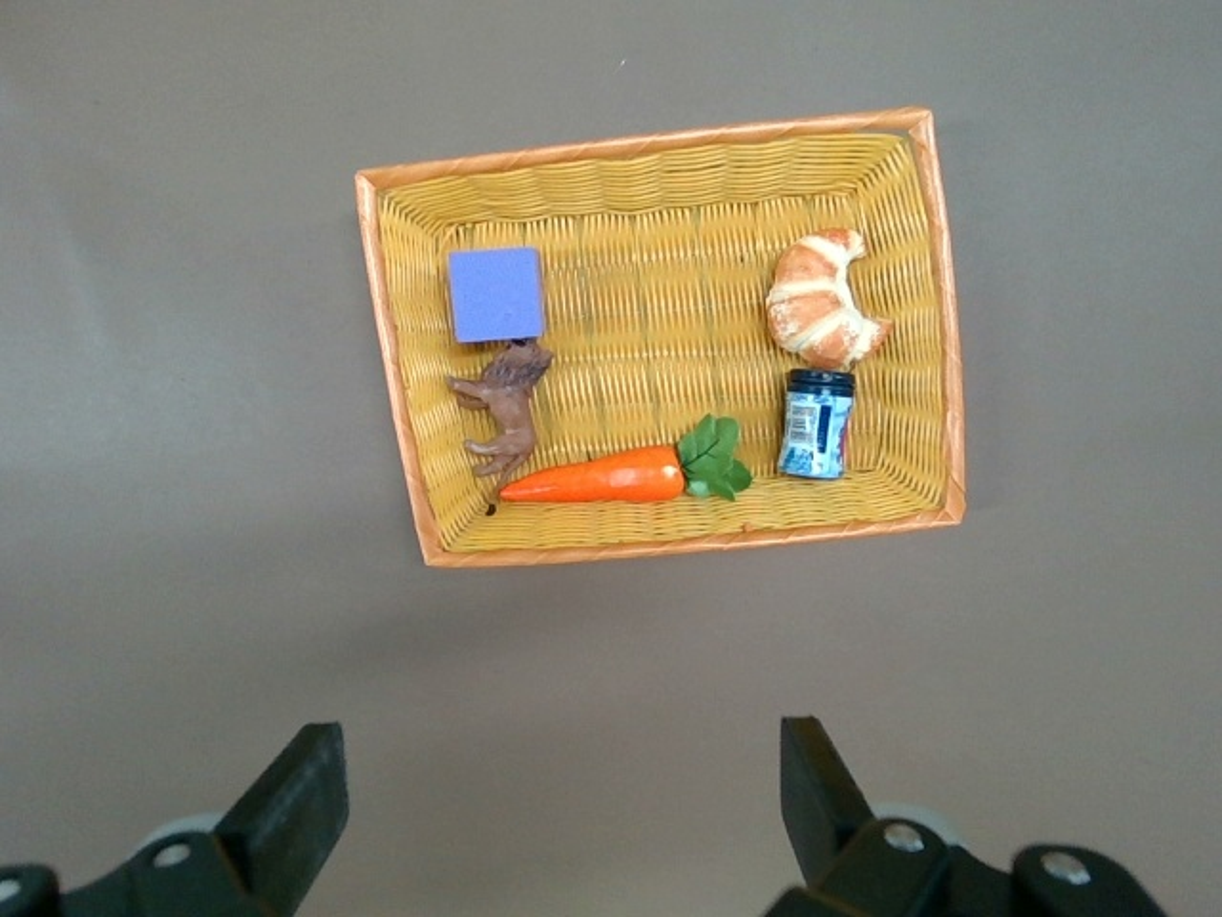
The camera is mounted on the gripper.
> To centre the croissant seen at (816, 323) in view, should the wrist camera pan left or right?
Right
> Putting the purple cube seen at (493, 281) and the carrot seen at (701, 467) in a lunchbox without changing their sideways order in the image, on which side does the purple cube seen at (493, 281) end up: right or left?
Left
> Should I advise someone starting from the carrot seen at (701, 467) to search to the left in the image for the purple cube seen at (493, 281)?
Yes
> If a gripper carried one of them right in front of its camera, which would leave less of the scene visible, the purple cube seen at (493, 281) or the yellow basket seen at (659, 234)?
The yellow basket
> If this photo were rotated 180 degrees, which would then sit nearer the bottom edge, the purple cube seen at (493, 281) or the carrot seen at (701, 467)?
The purple cube
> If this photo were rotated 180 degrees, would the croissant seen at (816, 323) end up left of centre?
Yes
